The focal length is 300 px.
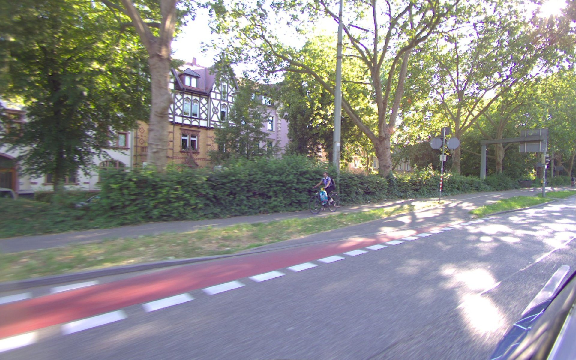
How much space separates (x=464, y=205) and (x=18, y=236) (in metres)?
16.3

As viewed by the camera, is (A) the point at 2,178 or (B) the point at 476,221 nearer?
(B) the point at 476,221

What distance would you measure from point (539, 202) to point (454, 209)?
789cm

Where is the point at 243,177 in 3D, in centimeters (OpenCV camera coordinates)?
(-138, 3, 1019)

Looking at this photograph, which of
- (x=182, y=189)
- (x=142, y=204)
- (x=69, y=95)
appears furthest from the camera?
(x=69, y=95)

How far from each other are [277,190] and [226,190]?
7.46 ft

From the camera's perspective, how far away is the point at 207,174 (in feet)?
32.6

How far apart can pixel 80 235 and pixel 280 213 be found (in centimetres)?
603

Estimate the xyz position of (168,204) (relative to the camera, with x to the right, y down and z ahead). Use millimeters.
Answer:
(-3419, 786, 8820)

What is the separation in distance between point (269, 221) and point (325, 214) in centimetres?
270

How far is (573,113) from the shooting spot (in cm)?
2625

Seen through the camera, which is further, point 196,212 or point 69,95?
point 69,95

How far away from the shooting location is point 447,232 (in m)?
8.14

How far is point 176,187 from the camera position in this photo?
29.7 feet

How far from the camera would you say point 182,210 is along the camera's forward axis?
8.93 meters

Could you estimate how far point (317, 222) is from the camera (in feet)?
29.5

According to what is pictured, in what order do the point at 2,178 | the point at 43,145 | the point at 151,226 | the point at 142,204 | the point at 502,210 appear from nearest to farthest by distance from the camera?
1. the point at 151,226
2. the point at 142,204
3. the point at 502,210
4. the point at 43,145
5. the point at 2,178

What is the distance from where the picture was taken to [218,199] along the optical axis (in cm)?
1004

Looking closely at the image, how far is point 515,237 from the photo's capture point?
24.5ft

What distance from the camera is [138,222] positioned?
8.13 metres

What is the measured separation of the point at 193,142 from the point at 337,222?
29.6 m

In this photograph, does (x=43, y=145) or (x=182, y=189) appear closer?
(x=182, y=189)

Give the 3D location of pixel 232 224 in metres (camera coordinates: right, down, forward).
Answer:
(-1.43, 1.27, 8.24)
